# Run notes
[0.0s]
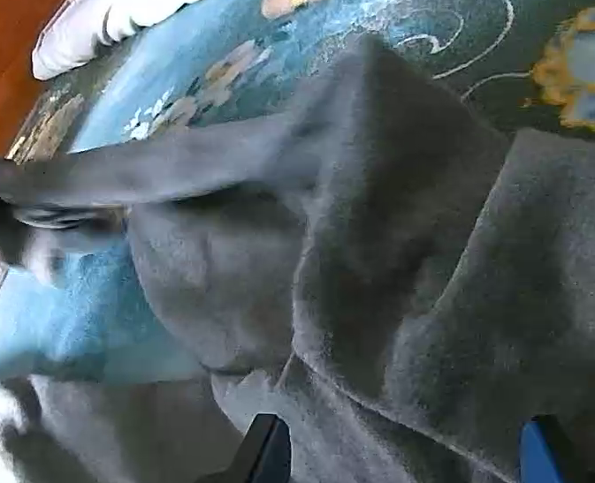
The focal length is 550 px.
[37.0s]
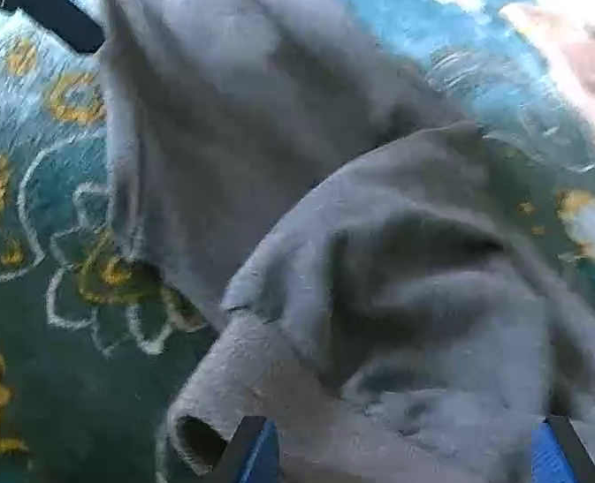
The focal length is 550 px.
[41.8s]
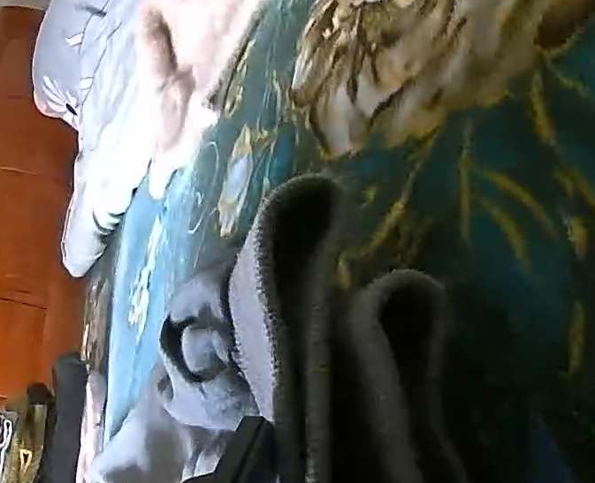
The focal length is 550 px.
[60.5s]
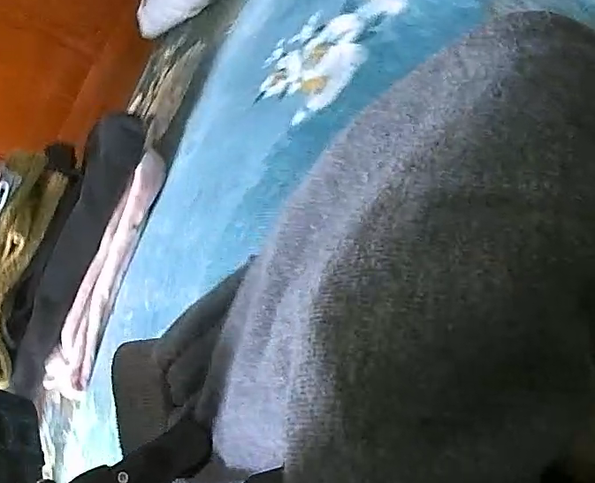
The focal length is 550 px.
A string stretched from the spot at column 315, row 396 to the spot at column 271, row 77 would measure 0.44 m.
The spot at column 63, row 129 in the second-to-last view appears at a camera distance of 1.60 m.
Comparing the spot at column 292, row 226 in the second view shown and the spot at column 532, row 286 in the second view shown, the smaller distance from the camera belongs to the spot at column 292, row 226 in the second view shown.
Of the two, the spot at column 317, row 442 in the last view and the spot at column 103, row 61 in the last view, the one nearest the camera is the spot at column 317, row 442 in the last view.
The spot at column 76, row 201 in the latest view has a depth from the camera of 0.62 m.
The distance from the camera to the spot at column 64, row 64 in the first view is 0.97 m.
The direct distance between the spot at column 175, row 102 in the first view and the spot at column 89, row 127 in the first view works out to 0.25 m.
